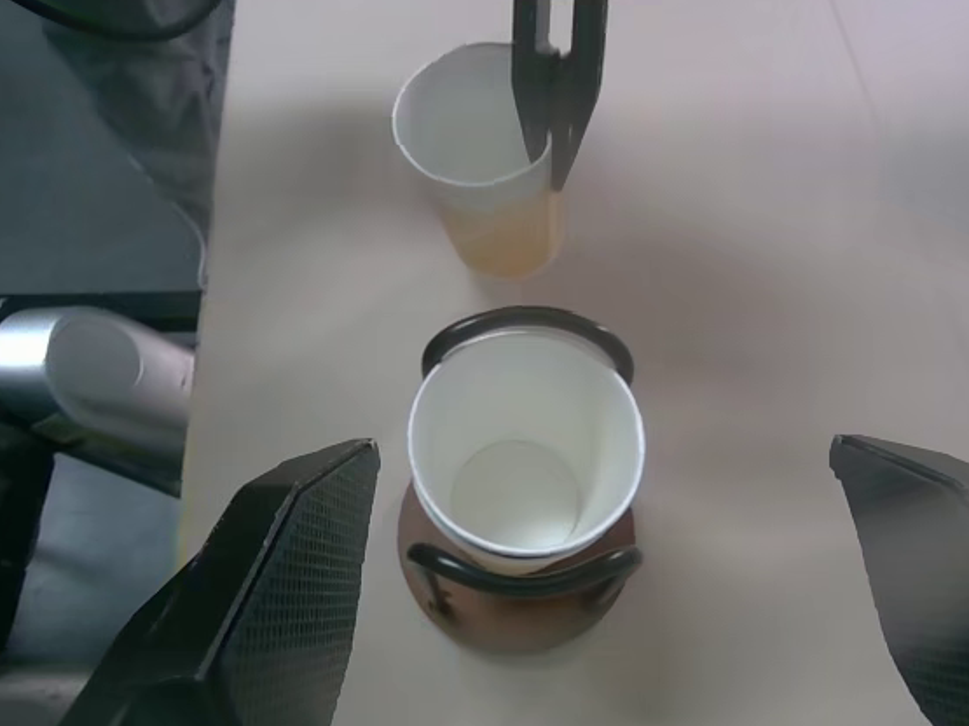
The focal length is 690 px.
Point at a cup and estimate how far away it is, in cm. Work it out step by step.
Pixel: (454, 121)
Edges: (438, 60), (527, 276)
Size in the image = sqrt((527 - 438)^2 + (276 - 60)^2) = 234 px
True size ≈ 11.0 cm
Distance from the camera = focal length * true size / size in the image = 690 * 11.0 / 234 = 32.4 cm
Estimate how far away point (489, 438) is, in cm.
31.1
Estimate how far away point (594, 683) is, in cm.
28.9
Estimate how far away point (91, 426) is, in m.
0.445
